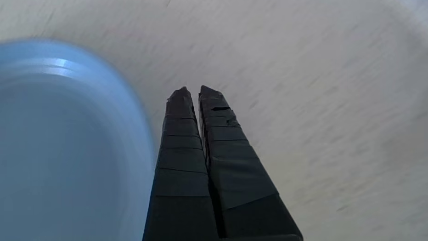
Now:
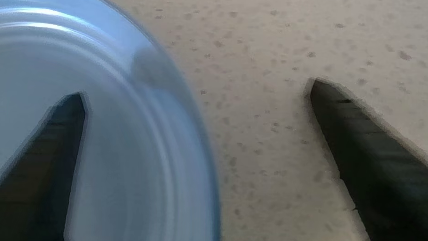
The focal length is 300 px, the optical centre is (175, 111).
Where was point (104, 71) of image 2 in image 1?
[92, 99]
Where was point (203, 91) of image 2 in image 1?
[155, 111]
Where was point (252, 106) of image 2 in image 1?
hidden
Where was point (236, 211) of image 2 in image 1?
hidden
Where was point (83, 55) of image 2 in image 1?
[78, 88]
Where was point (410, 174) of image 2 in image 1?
on the gripper
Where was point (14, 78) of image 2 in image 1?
[30, 103]
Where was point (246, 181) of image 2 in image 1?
hidden
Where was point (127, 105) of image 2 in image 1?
[106, 120]
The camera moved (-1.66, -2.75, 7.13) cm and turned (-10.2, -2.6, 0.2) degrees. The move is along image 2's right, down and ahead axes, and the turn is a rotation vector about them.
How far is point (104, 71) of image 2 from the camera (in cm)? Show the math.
Same point in image 1: (92, 99)
Lens distortion: small
Without the rotation = (92, 99) rotated by (10.2, 2.6, -0.2) degrees = (105, 45)
Parallax in y = 45 - 71 = -26 px
Pixels from centre = 45 - 111 = -66 px
Depth = (focal length * move down - pixels from centre * move ahead) / parallax = (300 * (-2.75) - (-66) * 7.13) / (-26) = (-825 - (-470.58)) / (-26) = -354.42 / (-26) = 13.6 cm
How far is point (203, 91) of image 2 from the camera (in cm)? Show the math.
Same point in image 1: (155, 111)
Lens distortion: small
Without the rotation = (155, 111) rotated by (10.2, 2.6, -0.2) degrees = (168, 57)
Parallax in x = 168 - 203 = -35 px
Pixels from centre = 168 - 175 = -7 px
Depth = (focal length * move right - pixels from centre * move ahead) / parallax = (300 * (-1.66) - (-7) * 7.13) / (-35) = (-498 - (-49.91)) / (-35) = -448.09 / (-35) = 12.8 cm
